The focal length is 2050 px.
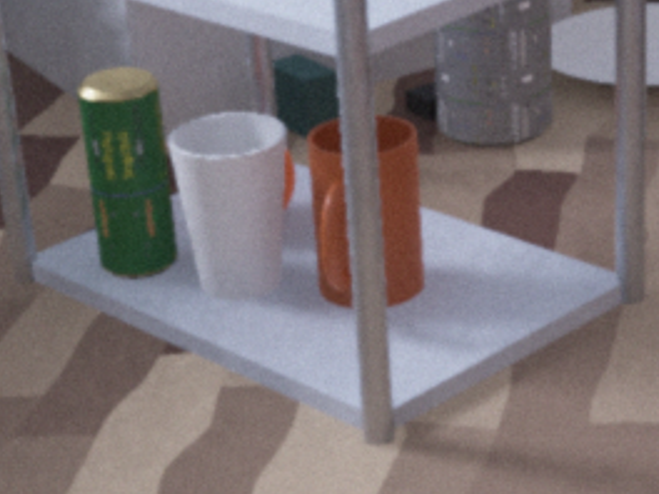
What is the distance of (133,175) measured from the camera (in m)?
1.344

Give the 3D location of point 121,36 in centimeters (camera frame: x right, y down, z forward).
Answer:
(-16.3, -16.5, 161.1)

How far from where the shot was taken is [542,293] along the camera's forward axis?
1.318 meters

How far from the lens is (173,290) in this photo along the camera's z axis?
1.359 m

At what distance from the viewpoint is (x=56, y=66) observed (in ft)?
5.785

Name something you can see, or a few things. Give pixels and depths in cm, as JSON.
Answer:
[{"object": "block", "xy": [305, 93], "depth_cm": 160.2}, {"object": "jar", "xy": [495, 73], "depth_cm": 154.7}]

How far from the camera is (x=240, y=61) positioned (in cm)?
165.0

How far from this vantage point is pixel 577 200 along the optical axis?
147.8 cm

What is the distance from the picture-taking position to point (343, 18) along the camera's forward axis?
42.40 inches

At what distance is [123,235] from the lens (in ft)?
4.468

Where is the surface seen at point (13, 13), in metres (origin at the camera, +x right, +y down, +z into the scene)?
(-0.280, -0.207, 1.824)
